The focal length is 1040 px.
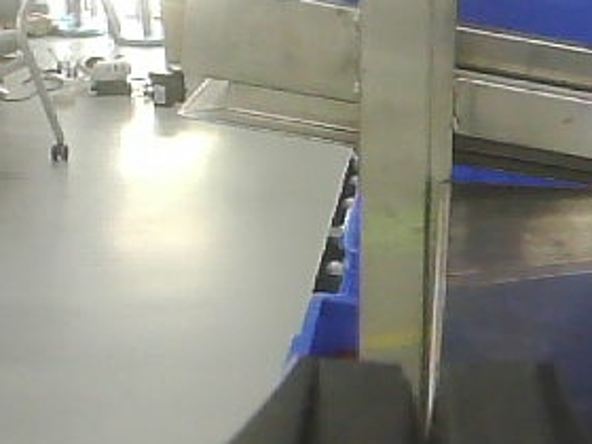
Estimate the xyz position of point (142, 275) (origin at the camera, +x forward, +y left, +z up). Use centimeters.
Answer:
(231.2, 33.1, -11.5)

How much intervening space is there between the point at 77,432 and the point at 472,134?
1.205 metres

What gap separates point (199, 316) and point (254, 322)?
0.375ft

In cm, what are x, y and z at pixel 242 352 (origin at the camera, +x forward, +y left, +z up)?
(198.7, 10.1, -24.3)

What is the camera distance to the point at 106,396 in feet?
6.018

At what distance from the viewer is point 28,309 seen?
2154mm

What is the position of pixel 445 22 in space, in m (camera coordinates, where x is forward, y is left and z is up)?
(0.670, -0.096, 0.131)

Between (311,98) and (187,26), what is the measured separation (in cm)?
10.2

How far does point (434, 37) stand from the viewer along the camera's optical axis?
672 millimetres

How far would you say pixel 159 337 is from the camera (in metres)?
2.039

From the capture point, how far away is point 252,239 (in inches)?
98.65

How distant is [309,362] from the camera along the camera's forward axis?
0.114 m

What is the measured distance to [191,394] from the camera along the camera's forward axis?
1.842 meters

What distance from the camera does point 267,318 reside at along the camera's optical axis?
6.964 ft

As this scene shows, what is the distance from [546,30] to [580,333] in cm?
37.5

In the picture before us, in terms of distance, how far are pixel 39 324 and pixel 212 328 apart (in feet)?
1.088

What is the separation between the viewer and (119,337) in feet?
6.691
